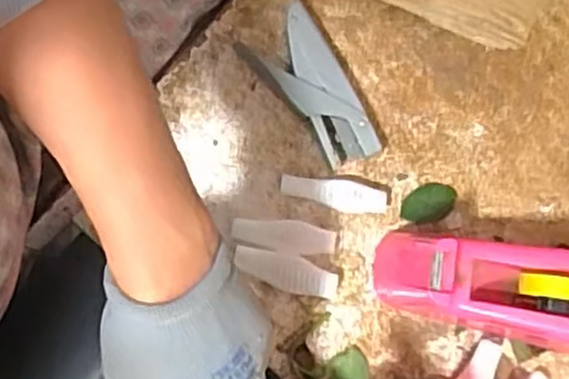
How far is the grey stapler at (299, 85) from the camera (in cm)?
61.3
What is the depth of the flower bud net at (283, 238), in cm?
59.3
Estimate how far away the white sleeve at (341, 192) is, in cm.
60.4
